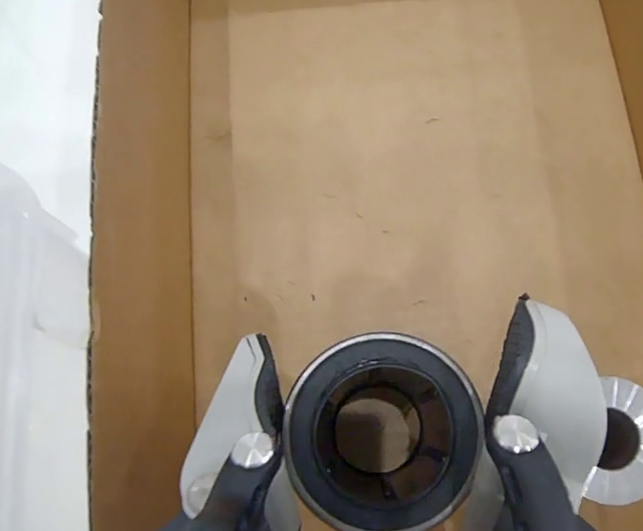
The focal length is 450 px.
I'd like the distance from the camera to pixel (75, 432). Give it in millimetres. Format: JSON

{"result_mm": 190}

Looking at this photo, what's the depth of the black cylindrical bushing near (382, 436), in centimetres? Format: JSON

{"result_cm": 16.8}

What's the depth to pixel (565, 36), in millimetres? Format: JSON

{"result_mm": 214}

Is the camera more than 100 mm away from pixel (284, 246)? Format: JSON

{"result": true}

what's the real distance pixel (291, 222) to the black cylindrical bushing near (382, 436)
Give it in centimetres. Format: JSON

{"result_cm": 9.8}

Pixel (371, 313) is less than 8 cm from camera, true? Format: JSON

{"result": false}

